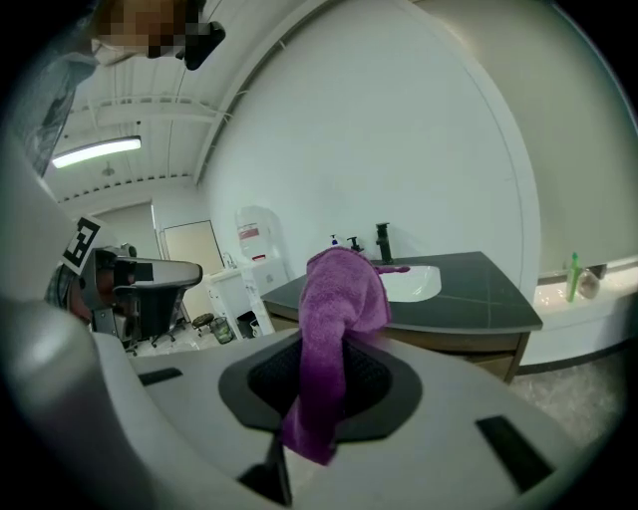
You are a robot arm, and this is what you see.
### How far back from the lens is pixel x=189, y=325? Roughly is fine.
~227 cm

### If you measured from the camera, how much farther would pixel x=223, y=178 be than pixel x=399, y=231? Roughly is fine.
~117 cm

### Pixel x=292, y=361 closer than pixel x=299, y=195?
yes

